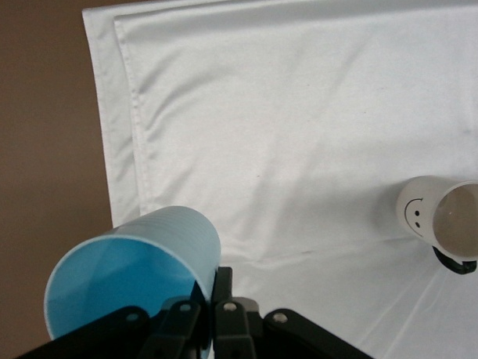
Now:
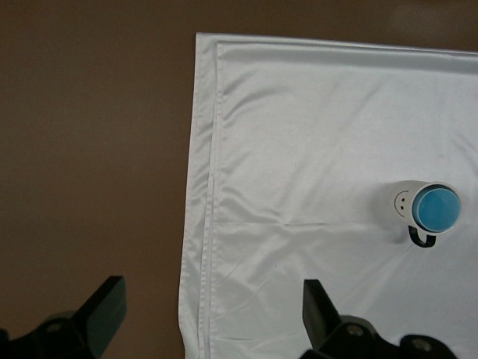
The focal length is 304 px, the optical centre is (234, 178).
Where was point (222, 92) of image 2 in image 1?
[137, 91]
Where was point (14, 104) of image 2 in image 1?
out of view
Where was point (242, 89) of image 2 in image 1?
[164, 82]
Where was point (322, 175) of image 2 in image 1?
[299, 186]
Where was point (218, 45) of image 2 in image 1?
[116, 23]
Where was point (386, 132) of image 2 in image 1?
[381, 109]
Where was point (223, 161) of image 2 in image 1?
[156, 188]
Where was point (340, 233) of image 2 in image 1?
[336, 260]
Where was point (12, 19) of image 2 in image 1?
out of view
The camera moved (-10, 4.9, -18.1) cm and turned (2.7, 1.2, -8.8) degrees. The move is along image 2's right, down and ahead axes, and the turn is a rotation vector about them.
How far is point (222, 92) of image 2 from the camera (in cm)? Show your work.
Match in image 1: (137, 91)
Lens distortion: small
Corrected for the turn = (137, 91) rotated by (-2.7, -1.2, 8.8) degrees = (145, 92)
Disparity in x = 145 - 222 = -77 px
Pixels from centre = 145 - 234 = -89 px
Depth = (focal length · move right - pixels from centre · move ahead) / disparity = (304 · (-10) - (-89) · (-18.1)) / (-77) = (-3040 - 1610.9) / (-77) = -4650.9 / (-77) = 60.4 cm
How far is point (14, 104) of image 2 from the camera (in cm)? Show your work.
Match in image 1: out of view, so can't triangulate
Depth by eye ≈ 60.1 cm
